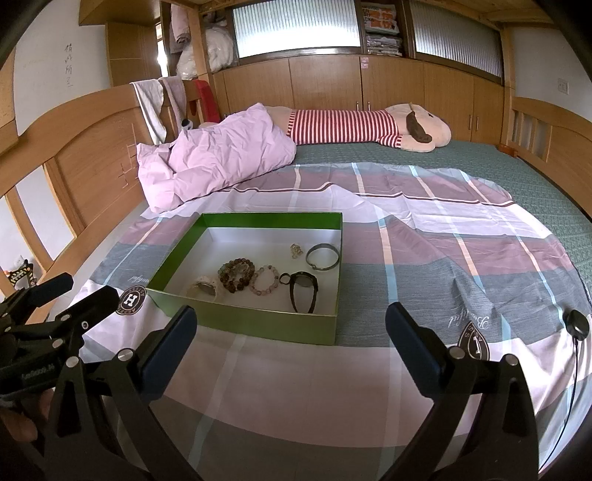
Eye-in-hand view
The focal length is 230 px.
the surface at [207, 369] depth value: 9.9 inches
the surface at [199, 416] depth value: 7.8 inches
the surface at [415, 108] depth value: 33.1 inches
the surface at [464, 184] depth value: 22.2 inches
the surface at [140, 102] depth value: 22.4 inches
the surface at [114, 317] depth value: 12.5 inches
